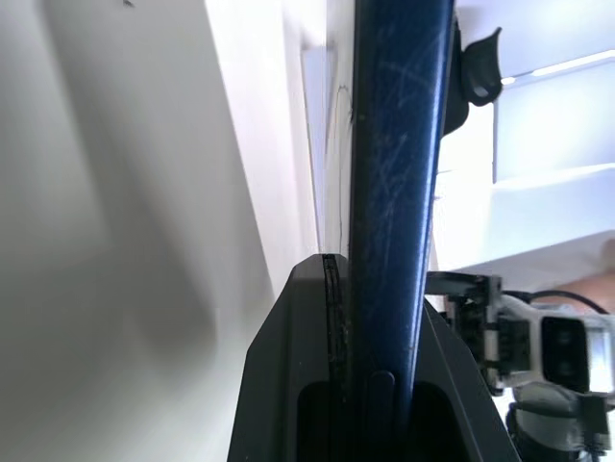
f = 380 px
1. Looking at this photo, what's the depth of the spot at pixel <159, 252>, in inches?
4.3 in
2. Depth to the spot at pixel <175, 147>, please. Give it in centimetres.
12.3 cm
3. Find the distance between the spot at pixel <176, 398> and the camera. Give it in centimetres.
10.5 cm
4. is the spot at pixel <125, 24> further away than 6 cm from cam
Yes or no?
Yes
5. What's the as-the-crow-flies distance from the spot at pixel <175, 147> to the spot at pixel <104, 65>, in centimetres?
3.0 cm
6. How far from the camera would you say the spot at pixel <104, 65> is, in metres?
0.102 m
